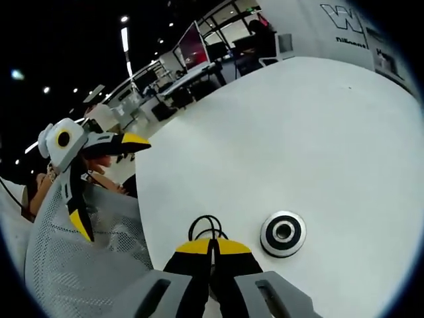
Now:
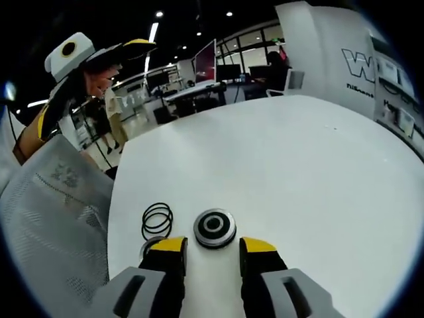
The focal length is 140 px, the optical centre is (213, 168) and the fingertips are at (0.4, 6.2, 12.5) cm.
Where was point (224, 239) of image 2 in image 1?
[298, 246]
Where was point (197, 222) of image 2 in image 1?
[264, 231]
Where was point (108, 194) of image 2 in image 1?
[136, 216]
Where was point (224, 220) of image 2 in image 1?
[294, 225]
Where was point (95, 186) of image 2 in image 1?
[118, 210]
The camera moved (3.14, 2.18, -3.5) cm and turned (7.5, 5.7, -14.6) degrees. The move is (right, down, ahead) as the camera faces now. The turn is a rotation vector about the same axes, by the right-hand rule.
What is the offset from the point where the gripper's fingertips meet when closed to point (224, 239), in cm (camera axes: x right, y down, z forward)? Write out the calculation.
Match in image 1: (298, 246)
Lens distortion: too large to triangulate
Depth ≈ 11.7 cm
Right of the camera ≈ 1.0 cm
Down from the camera ≈ 6.5 cm
Offset = (right, down, depth) - fingertips = (1.0, 6.5, 11.7) - (0.4, 6.2, 12.5) = (0.6, 0.3, -0.8) cm
Between the fingers? yes
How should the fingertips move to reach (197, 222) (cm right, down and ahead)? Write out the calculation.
Match in image 1: (264, 231)
Lens distortion: too large to triangulate
Depth ≈ 13.6 cm
Right of the camera ≈ -1.6 cm
Down from the camera ≈ 5.5 cm
Offset = (right, down, depth) - fingertips = (-1.6, 5.5, 13.6) - (0.4, 6.2, 12.5) = (-2.0, -0.7, 1.1) cm
Between the fingers? maybe
